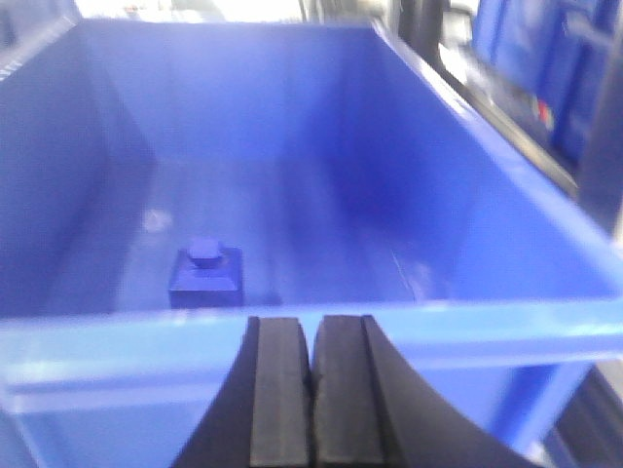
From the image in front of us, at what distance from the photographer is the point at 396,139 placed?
452 mm

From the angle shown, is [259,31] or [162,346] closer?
[162,346]

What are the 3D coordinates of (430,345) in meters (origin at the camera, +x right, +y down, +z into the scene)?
(0.042, 0.045, 0.172)

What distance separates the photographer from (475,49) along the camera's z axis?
3.090ft

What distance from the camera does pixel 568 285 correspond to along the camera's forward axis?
225mm

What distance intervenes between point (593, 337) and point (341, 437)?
143 millimetres

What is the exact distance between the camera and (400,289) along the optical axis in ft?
1.34

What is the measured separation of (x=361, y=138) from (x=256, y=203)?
0.15m

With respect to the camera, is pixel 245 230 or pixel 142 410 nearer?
pixel 142 410

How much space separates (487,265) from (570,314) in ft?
0.37

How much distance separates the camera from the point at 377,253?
1.483ft

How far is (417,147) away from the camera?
40.1 cm

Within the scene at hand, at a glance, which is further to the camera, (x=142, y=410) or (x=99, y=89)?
(x=99, y=89)

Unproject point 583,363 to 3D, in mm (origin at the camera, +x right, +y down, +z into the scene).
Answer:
(110, 59, 199)

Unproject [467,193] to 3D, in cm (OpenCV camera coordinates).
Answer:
(10.1, -1.6, 31.6)

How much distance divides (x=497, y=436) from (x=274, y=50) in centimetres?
43.8

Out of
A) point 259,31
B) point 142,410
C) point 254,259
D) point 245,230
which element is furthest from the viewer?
point 259,31

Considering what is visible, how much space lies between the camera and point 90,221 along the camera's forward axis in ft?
1.55

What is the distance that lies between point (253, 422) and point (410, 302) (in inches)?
13.27

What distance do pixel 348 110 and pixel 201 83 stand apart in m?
0.17

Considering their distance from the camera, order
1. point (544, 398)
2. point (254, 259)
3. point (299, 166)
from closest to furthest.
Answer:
point (544, 398) → point (254, 259) → point (299, 166)

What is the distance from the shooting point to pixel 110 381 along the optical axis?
6.10 inches

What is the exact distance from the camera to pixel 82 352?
0.16m
